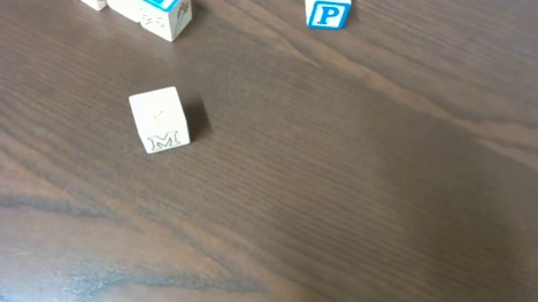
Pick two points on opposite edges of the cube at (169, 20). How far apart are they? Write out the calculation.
True size ≈ 3.6 cm
Edge pixels: (140, 20), (189, 20)
Size in the image = 189 − 140 = 49 px
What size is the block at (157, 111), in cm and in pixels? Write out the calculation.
True size ≈ 3.8 cm
Edge pixels: (152, 90), (167, 148)
Size in the image = √((167 − 152)² + (148 − 90)²) = 60 px
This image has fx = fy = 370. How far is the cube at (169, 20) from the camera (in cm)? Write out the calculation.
Depth = focal length × true size / size in the image = 370 × 3.6 / 49 = 27.2 cm
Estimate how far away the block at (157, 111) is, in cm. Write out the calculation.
Depth = focal length × true size / size in the image = 370 × 3.8 / 60 = 23.4 cm
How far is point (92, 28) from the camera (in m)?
0.281
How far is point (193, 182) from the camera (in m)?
0.258
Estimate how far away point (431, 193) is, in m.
0.283
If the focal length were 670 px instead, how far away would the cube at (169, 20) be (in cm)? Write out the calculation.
Depth = focal length × true size / size in the image = 670 × 3.6 / 49 = 49.2 cm
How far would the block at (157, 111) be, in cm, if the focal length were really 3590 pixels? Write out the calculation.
Depth = focal length × true size / size in the image = 3590 × 3.8 / 60 = 227.4 cm
